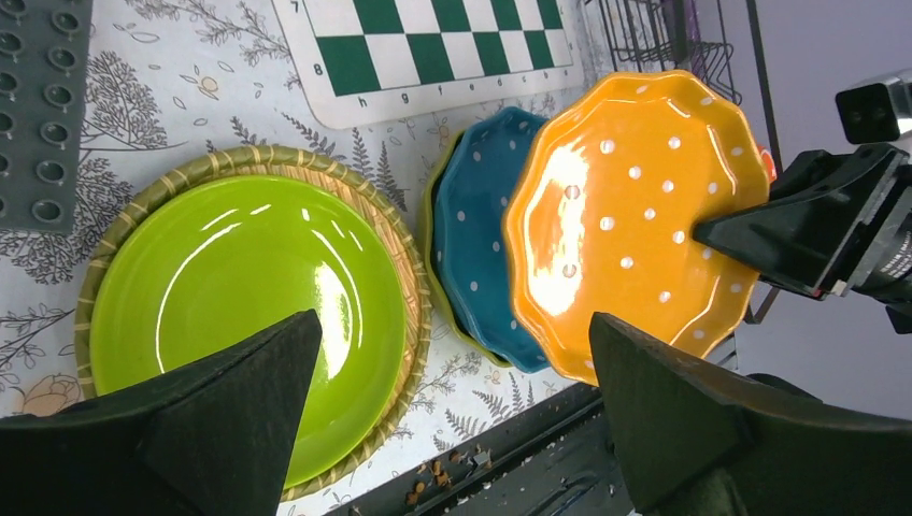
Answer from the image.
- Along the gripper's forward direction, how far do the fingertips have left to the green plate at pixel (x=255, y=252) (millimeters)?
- 70 millimeters
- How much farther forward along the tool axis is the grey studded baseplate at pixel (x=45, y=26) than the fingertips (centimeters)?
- 11.2 centimeters
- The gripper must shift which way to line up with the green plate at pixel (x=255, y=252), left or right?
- left
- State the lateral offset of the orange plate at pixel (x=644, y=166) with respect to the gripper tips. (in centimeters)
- right: 11.6 centimeters
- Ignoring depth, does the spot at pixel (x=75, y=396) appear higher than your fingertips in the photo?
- no
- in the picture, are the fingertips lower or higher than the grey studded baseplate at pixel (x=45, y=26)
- lower
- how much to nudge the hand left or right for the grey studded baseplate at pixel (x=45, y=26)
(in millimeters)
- left: 166 millimeters
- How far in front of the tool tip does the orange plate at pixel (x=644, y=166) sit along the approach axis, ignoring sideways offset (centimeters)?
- 14.6 centimeters
